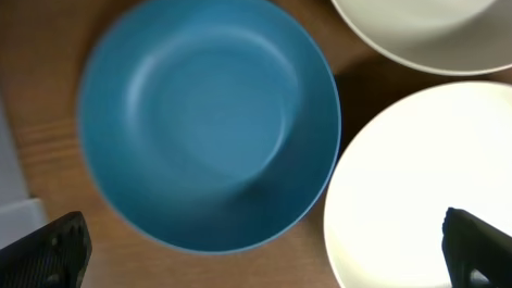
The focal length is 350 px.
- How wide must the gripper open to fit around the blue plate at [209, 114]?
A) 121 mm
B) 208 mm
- B
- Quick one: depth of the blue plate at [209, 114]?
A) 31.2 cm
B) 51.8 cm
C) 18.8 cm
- A
